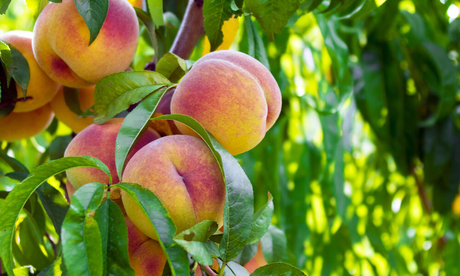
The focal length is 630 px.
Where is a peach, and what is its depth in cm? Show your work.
Location: (229, 99)
Edges: (182, 78), (275, 120)
Span in pixels = √((275 − 182)² + (120 − 78)²) = 102 px
Physical span ≈ 6.9 cm
Distance from the camera = focal length × physical span / span in pixels = 630 × 6.9 / 102 = 42.6 cm
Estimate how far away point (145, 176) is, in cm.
39.1
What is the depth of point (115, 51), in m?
0.486
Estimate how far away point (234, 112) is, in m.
0.422
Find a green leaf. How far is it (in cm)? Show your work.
Location: (233, 195)
Edges: (190, 117), (245, 244)
Span in pixels = √((245 − 190)² + (244 − 117)²) = 138 px
Physical span ≈ 8.5 cm
Distance from the camera = focal length × physical span / span in pixels = 630 × 8.5 / 138 = 38.8 cm
